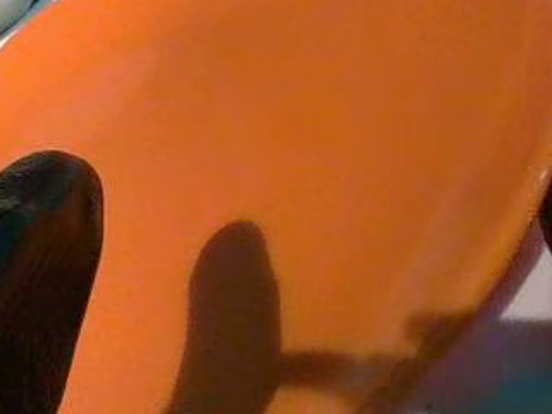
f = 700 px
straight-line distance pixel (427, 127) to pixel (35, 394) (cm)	9
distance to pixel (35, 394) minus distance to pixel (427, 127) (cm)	-5
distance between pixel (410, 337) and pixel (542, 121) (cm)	4
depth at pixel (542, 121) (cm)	11
